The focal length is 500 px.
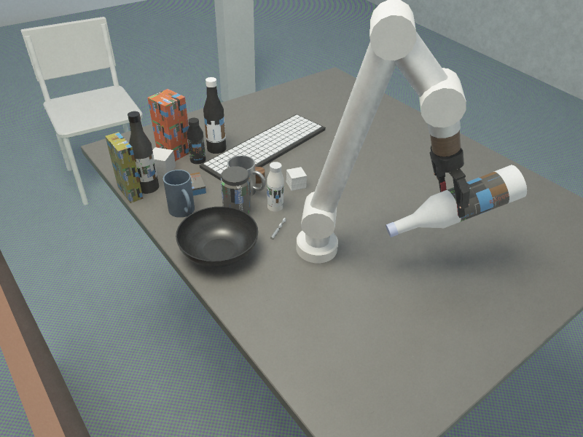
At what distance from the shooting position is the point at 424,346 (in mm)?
1024

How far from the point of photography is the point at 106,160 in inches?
59.12

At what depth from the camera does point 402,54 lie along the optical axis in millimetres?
851

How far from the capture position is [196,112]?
68.49 inches

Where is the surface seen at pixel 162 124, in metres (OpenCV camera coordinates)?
(-0.374, -0.271, 1.439)

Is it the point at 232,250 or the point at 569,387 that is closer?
the point at 232,250

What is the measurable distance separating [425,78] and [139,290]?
1.83 meters

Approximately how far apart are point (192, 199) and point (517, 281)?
32.58 inches

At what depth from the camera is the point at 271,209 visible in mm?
1338

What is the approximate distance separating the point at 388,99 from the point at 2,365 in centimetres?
185.2

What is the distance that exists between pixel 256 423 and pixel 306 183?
0.98 meters

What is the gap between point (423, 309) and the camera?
109.6 cm

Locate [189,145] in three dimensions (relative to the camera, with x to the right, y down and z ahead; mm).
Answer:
(-302, -216, 1466)

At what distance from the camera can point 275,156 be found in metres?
1.52

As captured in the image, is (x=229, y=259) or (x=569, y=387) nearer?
(x=229, y=259)

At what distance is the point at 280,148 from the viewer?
5.080ft

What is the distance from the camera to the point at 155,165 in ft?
4.68

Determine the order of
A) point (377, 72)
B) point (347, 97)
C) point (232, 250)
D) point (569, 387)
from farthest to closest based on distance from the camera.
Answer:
1. point (569, 387)
2. point (347, 97)
3. point (232, 250)
4. point (377, 72)

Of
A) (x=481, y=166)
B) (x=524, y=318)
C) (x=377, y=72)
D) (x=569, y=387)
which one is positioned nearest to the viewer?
(x=377, y=72)

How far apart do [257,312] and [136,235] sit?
5.595ft

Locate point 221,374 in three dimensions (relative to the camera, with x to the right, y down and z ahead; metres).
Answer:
(-0.280, 0.629, 2.003)

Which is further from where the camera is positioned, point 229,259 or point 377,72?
point 229,259

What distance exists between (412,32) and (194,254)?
0.69 metres
